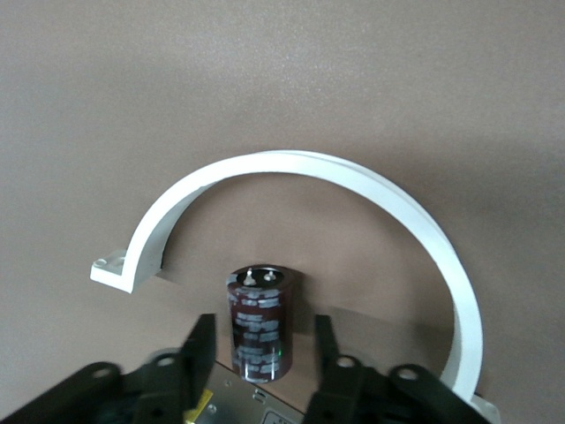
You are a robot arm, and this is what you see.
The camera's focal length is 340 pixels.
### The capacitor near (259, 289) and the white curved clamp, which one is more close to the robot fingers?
The capacitor

